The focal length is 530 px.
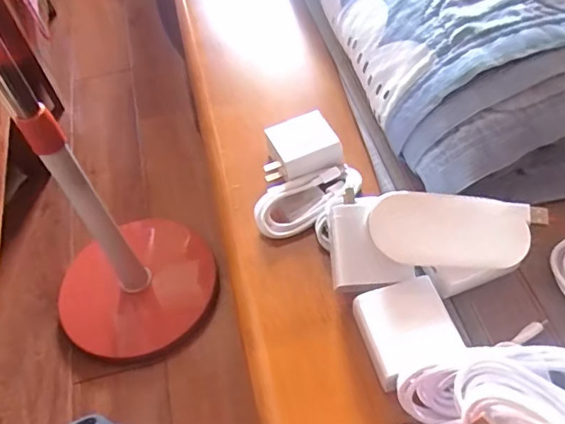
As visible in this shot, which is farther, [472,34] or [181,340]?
[181,340]

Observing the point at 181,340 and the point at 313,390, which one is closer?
the point at 313,390

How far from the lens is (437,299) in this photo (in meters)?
0.331

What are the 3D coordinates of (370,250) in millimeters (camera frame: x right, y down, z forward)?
(57, 25, 345)

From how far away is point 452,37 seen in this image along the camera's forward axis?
0.425m

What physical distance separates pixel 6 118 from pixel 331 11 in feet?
2.402

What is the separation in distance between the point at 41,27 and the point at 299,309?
970 mm

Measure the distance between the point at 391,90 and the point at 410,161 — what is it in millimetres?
69

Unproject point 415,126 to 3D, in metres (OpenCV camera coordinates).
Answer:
(0.105, -0.068, 0.413)

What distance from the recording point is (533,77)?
396 millimetres

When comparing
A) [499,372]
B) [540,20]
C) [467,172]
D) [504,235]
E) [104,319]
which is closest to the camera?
[499,372]

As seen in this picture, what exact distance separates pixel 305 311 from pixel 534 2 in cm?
32.0

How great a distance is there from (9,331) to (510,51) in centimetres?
89.3

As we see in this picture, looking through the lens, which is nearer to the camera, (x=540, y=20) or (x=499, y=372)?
(x=499, y=372)

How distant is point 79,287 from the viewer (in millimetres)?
1048

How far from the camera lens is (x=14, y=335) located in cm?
92.5

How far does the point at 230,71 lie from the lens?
69.4 centimetres

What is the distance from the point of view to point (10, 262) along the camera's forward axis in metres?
1.050

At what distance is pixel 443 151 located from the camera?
39.3 cm

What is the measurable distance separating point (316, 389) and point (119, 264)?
0.613m

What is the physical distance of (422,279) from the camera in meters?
0.344

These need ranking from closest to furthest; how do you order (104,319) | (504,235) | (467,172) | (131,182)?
(504,235), (467,172), (104,319), (131,182)

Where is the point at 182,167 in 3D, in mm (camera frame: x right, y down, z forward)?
(-258, -115, 1390)
